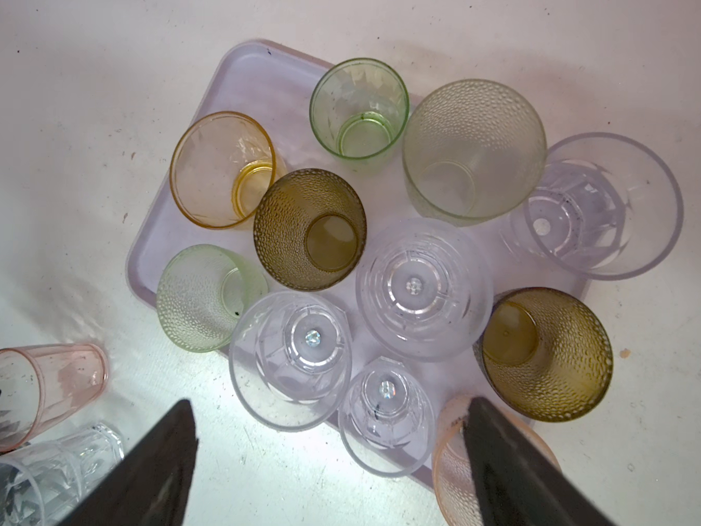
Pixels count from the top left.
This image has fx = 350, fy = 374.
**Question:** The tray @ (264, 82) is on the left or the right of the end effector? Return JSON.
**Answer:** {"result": "left"}

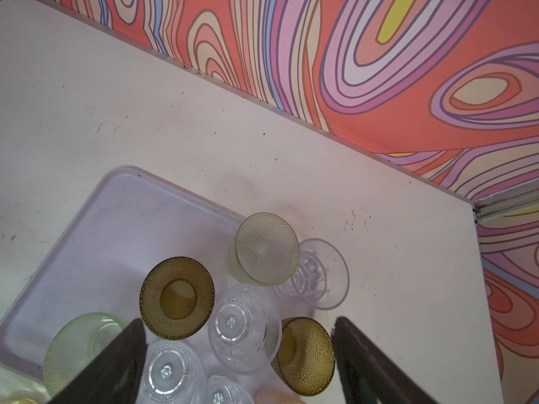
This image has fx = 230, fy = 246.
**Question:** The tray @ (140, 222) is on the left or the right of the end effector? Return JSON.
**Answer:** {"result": "left"}

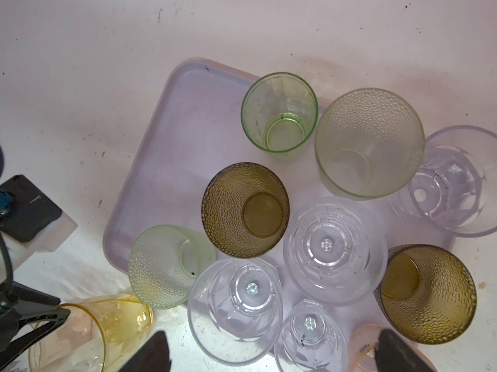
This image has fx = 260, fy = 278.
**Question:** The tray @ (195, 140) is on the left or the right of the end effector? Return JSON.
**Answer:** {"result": "left"}

